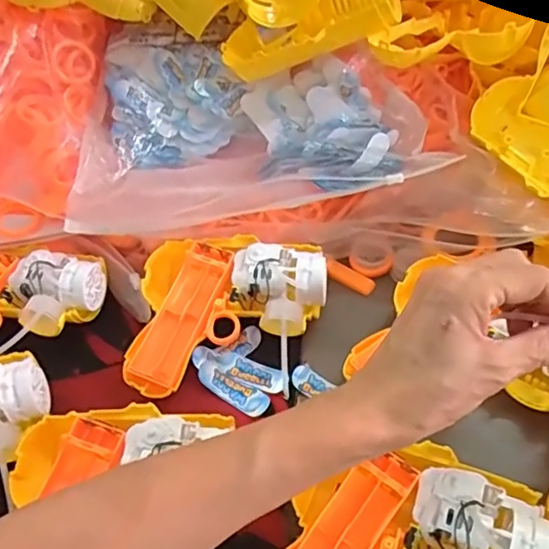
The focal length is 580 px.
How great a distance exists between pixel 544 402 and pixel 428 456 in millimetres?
86

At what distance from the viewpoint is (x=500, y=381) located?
0.901 feet

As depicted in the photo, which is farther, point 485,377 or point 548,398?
point 548,398

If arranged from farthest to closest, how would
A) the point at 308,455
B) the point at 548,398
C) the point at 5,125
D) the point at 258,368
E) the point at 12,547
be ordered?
the point at 5,125 > the point at 258,368 > the point at 548,398 > the point at 308,455 > the point at 12,547

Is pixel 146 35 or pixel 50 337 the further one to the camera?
pixel 146 35

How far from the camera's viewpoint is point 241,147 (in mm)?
462

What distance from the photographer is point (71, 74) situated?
1.530 ft

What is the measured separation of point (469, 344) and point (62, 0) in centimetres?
40.0

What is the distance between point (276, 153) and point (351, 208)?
2.91 inches

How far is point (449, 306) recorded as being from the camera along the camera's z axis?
27.3cm

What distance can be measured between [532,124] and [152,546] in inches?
15.23

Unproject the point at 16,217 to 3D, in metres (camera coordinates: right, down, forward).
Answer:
(-0.205, -0.045, 0.458)

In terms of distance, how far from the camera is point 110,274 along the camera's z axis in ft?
1.510

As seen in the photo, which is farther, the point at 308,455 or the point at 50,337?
the point at 50,337

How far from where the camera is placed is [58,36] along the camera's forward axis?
0.461 meters

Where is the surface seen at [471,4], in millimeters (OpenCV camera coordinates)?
(163, -223, 477)

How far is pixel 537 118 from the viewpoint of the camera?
1.423ft

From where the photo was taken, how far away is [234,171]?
445 millimetres

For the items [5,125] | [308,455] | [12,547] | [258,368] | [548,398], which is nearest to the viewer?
[12,547]

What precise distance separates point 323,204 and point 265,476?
25.6 centimetres

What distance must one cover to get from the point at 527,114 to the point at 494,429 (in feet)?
0.770

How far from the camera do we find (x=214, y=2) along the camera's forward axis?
0.451 meters

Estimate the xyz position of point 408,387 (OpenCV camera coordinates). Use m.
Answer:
(0.062, 0.052, 0.267)
